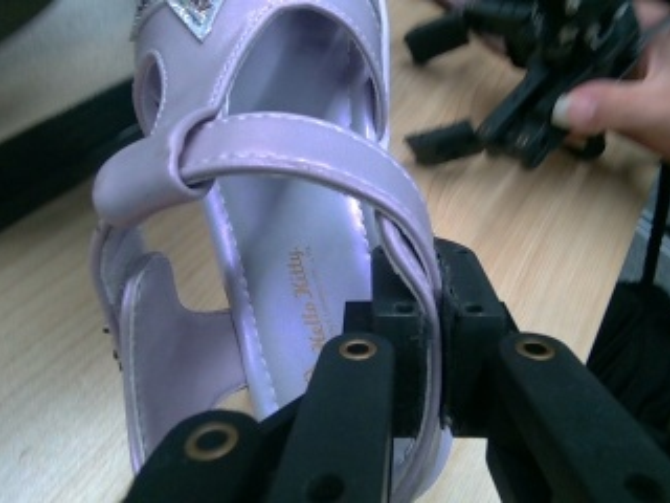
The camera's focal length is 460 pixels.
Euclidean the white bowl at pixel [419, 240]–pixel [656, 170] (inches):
White bowl not visible.
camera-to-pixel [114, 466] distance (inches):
7
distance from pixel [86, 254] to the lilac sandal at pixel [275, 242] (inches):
4
